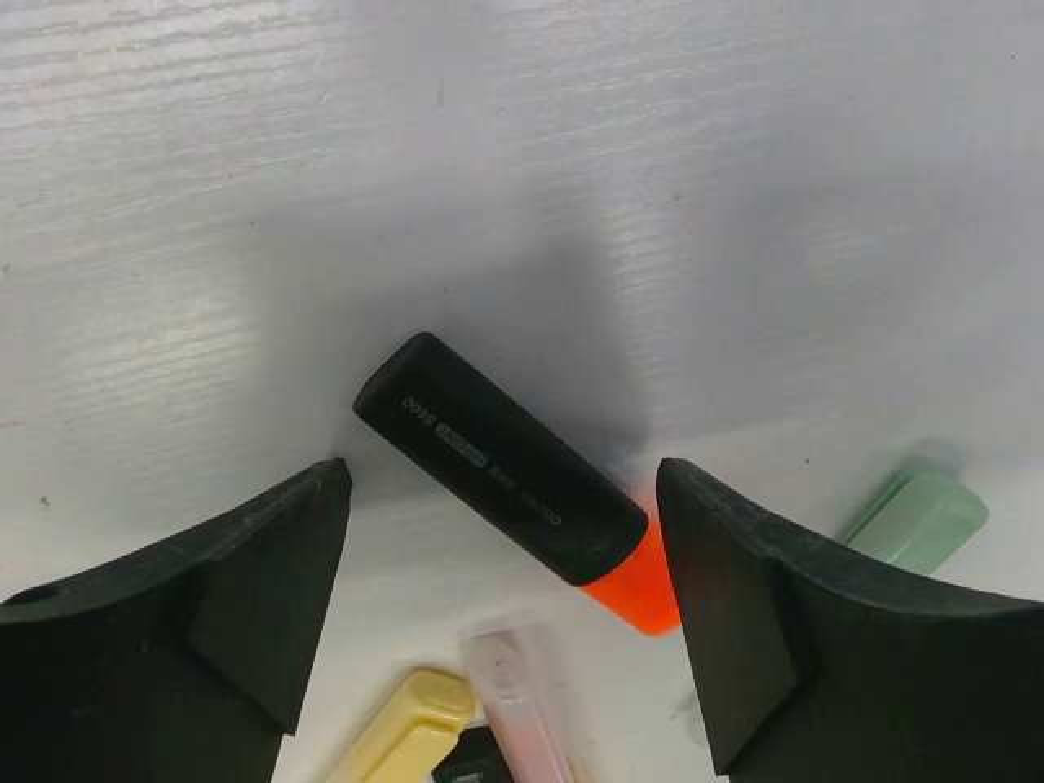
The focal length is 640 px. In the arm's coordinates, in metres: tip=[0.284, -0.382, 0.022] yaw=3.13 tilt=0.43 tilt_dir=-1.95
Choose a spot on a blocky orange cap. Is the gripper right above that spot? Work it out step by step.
Blocky orange cap: at (637, 588)
Going straight down, the gripper lands at: (501, 470)
Offset right in the picture ≈ 0.032 m
Offset up in the picture ≈ -0.034 m
Picture right, in the arm's axes = (cos(yaw), sin(yaw)) = (cos(3.13), sin(3.13)) = (-1.000, 0.012)
Picture up, in the arm's axes = (-sin(yaw), cos(yaw)) = (-0.012, -1.000)
Move = offset right × picture right + offset up × picture up = 0.032 × (-1.000, 0.012) + (-0.034) × (-0.012, -1.000) = (-0.032, 0.034) m
New position = tip + move = (0.284, -0.382) + (-0.032, 0.034) = (0.252, -0.348) m
Length of the move = √((-0.032)² + 0.034²) = 0.047 m
Lined up (within 0.02 m)? 0.047 ≥ 0.02, so no
